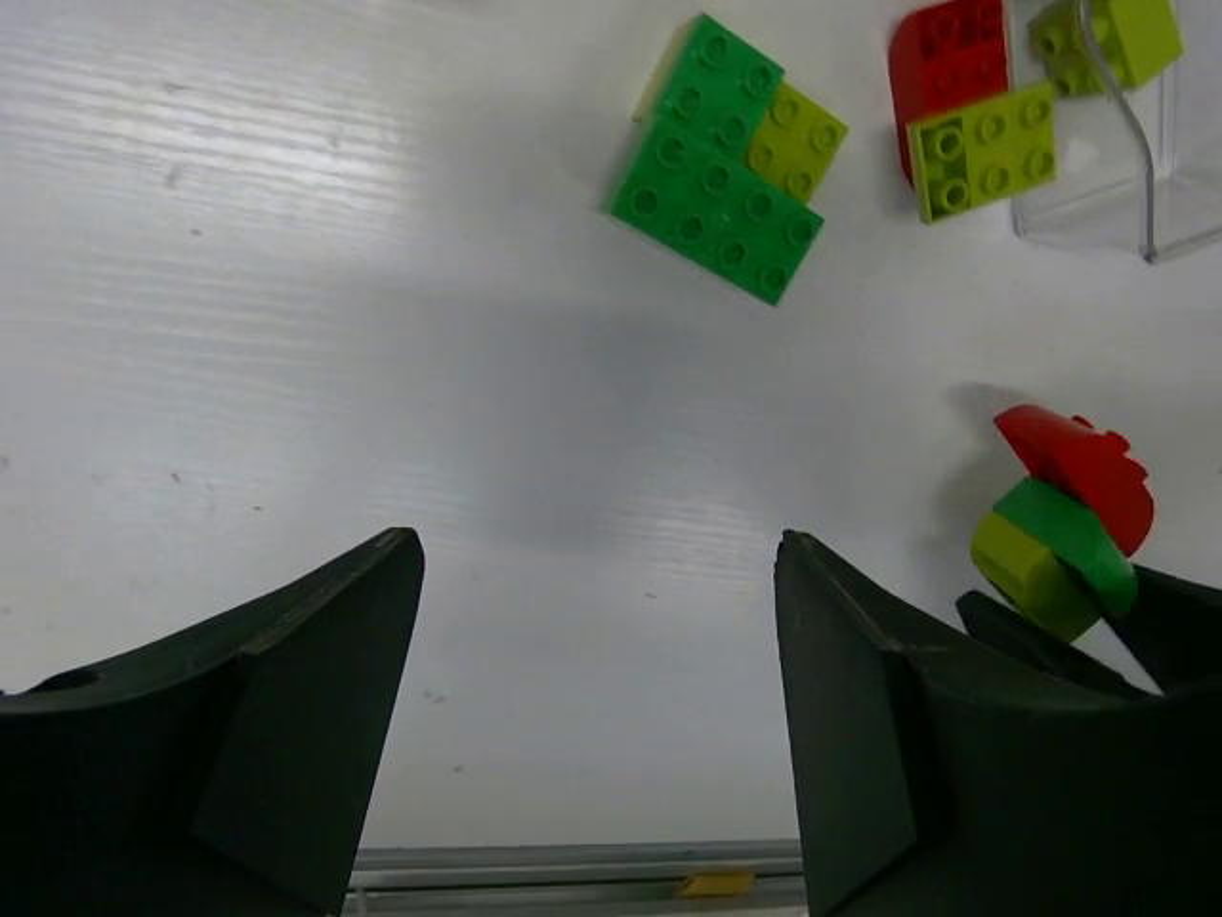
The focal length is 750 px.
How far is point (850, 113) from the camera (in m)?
0.263
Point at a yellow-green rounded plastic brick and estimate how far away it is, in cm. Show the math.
Pixel: (986, 151)
Edges: (971, 105), (1002, 198)
Span in the image = sqrt((1002 - 971)^2 + (198 - 105)^2) = 98 px
True span: about 3.1 cm
Depth = focal length * true span / span in the image = 750 * 3.1 / 98 = 23.7 cm
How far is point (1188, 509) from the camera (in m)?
0.362
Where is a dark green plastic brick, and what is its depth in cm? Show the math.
Pixel: (718, 86)
Edges: (671, 59), (765, 110)
Span in the image = sqrt((765 - 671)^2 + (110 - 59)^2) = 107 px
True span: about 3.3 cm
Depth = focal length * true span / span in the image = 750 * 3.3 / 107 = 23.1 cm
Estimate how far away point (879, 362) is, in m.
0.299
